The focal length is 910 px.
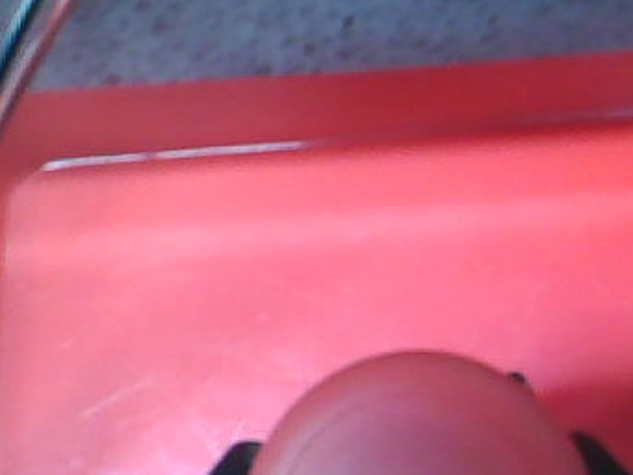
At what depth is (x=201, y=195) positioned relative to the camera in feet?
0.718

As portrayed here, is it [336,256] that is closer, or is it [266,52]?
[266,52]

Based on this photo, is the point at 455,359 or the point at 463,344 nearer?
the point at 455,359

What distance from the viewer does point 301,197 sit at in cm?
21.6

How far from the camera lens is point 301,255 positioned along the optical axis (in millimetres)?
212

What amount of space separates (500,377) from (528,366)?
10.1 cm

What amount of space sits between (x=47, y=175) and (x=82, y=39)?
0.081 m

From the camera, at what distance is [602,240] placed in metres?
0.204

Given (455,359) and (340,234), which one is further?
(340,234)

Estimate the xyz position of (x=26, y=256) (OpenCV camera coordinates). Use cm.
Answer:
(-6.6, 0.5, 22.0)

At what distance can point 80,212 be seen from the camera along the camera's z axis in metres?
0.221

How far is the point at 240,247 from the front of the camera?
0.214 m

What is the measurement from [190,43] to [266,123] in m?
0.057

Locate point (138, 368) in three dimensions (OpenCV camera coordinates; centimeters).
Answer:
(-3.9, 2.9, 20.9)

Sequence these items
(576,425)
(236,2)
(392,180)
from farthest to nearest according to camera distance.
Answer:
(392,180) → (576,425) → (236,2)

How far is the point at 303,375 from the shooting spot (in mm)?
203

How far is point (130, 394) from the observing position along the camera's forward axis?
0.207 m

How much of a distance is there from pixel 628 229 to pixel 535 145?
0.095ft

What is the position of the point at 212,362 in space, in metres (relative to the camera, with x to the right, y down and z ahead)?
(-0.023, 0.028, 0.207)

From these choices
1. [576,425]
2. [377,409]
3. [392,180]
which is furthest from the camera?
[392,180]

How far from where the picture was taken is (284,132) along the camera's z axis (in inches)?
8.34

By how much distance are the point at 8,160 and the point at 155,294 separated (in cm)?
4.6

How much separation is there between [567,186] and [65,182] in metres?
0.118
